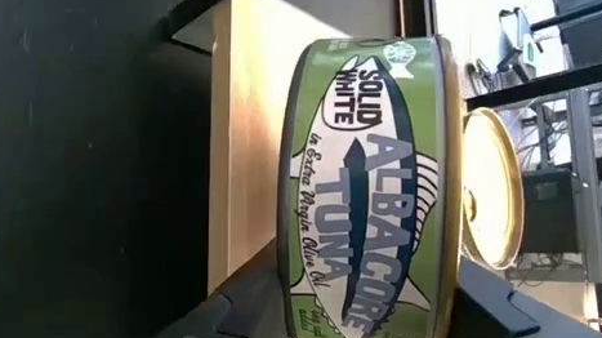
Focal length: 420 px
> Is the gold-lidded can seen at x=493, y=190 farther from the camera than the green-labelled tuna can seen at x=370, y=190, or is it the other way around?
the gold-lidded can
> Depth-wise, how much farther is the point at x=160, y=44 than the point at x=304, y=234?
10.1 cm
> i need the depth for the point at x=379, y=45
8.8 cm
> The point at x=553, y=213 and the point at x=121, y=330: which is further from the camera?
the point at x=553, y=213
